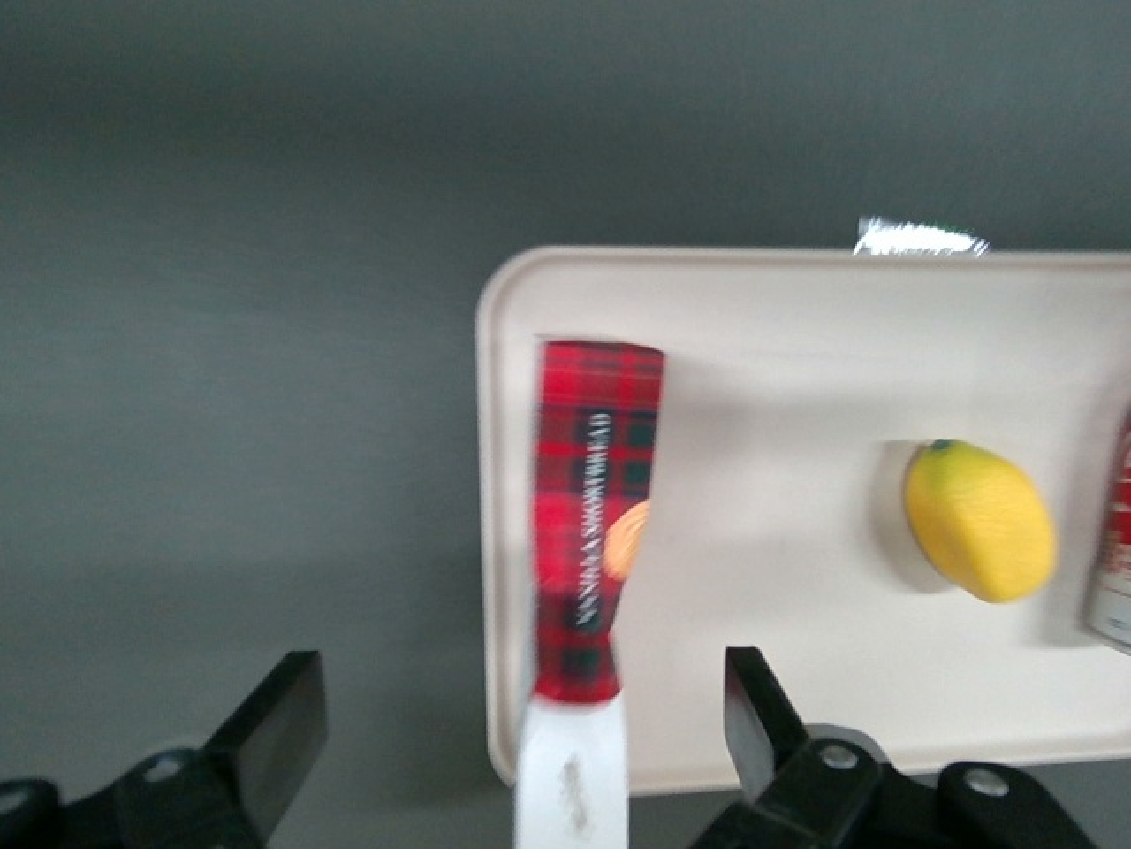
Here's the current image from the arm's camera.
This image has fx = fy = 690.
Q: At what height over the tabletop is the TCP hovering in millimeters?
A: 170 millimetres
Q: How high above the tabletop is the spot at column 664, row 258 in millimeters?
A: 0 millimetres
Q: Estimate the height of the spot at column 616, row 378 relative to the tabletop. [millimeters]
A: 102 millimetres
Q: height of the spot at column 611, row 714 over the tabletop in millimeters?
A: 105 millimetres
